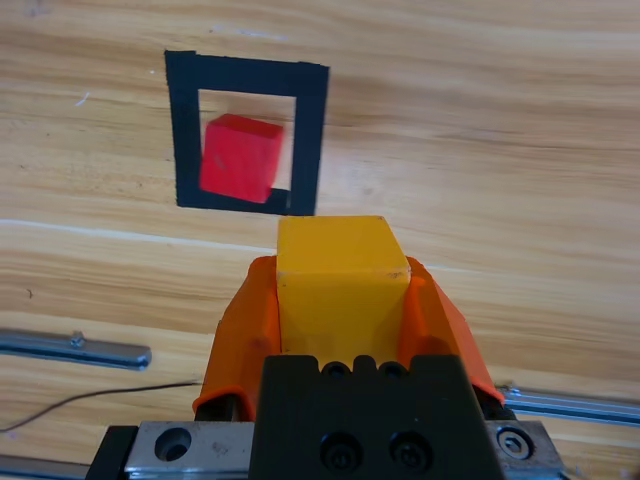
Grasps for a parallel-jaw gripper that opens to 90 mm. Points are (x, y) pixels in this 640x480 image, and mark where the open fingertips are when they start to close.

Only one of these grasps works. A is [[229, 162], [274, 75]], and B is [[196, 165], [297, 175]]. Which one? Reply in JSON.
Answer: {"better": "B", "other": "finger_hits_object"}

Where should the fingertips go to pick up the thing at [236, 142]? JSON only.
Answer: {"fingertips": [[199, 142], [296, 162]]}

